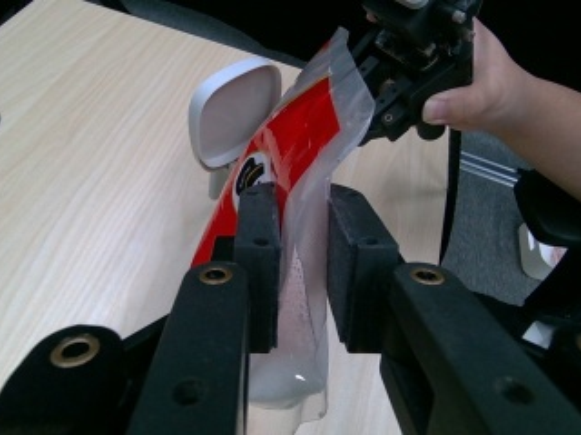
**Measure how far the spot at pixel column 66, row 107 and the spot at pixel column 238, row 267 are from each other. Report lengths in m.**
Looks like 0.459 m.

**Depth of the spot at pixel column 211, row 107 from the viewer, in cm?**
25.7 cm or so.

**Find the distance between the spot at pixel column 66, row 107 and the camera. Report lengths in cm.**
It's 44.0 cm away.

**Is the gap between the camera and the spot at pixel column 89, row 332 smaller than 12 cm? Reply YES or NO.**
YES

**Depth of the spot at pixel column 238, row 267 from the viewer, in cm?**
Estimated at 8.0 cm.

